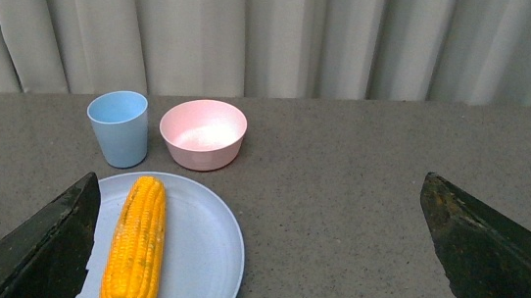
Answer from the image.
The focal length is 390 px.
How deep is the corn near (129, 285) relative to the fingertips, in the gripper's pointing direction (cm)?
Around 12.4 centimetres forward.
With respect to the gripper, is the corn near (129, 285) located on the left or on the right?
Left, as far as I can tell.
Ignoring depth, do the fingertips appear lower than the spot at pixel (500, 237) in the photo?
No.
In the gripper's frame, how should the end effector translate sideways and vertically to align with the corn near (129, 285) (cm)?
It's 8.4 centimetres left and 23.0 centimetres down.
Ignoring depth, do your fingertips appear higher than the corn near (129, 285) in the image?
Yes.
